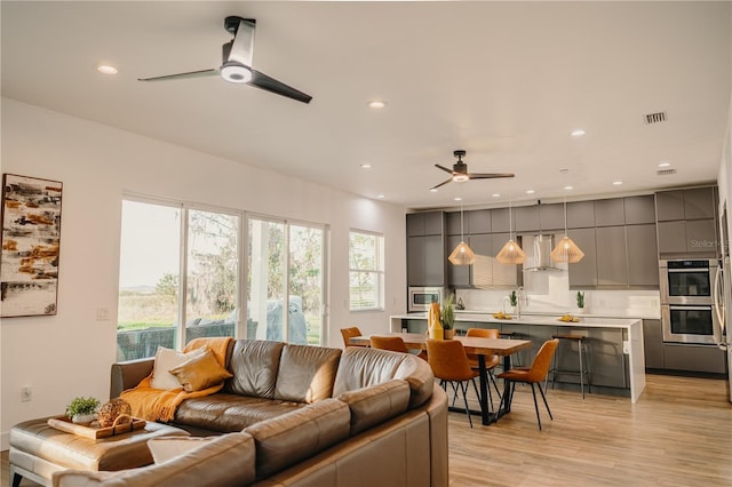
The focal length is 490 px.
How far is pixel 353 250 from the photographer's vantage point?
8250mm

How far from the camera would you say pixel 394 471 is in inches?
85.3

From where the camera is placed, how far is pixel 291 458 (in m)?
1.70

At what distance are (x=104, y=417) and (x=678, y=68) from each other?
446 cm

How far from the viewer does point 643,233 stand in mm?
7750

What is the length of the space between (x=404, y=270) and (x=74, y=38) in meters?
7.20

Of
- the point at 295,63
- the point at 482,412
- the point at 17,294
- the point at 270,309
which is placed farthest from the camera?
the point at 270,309

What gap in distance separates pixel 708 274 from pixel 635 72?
488 cm

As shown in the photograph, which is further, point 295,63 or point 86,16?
point 295,63

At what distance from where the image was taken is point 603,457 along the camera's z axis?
12.6 feet

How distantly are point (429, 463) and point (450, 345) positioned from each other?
220 centimetres

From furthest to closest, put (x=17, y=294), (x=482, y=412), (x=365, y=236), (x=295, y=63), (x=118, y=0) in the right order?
(x=365, y=236) → (x=482, y=412) → (x=17, y=294) → (x=295, y=63) → (x=118, y=0)

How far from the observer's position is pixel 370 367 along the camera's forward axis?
354cm

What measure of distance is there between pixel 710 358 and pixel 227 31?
7510 millimetres

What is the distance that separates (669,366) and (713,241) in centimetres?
190

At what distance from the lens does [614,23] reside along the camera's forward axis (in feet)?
9.30

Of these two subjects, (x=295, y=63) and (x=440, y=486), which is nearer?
(x=440, y=486)

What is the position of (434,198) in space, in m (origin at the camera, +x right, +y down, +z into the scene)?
(1.18, -0.78, 8.53)

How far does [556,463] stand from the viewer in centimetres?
373

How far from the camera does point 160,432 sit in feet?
10.0

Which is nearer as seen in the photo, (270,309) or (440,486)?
(440,486)

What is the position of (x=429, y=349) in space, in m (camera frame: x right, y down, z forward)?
(0.62, 1.03, 4.79)

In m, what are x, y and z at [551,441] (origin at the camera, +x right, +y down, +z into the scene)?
(1.60, 1.71, 4.24)
